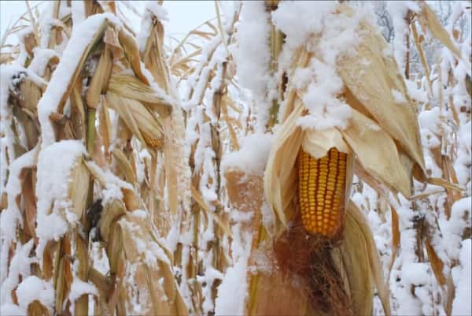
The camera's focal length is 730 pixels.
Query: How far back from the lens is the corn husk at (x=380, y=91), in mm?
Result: Depth: 701 mm.
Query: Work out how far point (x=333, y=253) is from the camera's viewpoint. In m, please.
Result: Depth: 0.743 m.
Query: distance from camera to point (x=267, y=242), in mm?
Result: Approximately 725 mm.
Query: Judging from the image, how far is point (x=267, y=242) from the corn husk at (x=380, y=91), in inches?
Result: My estimate is 7.2 in.
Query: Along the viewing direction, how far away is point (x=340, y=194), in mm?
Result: Point (x=340, y=194) sits about 692 mm away.
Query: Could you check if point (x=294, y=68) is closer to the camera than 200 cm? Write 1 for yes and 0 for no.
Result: 1
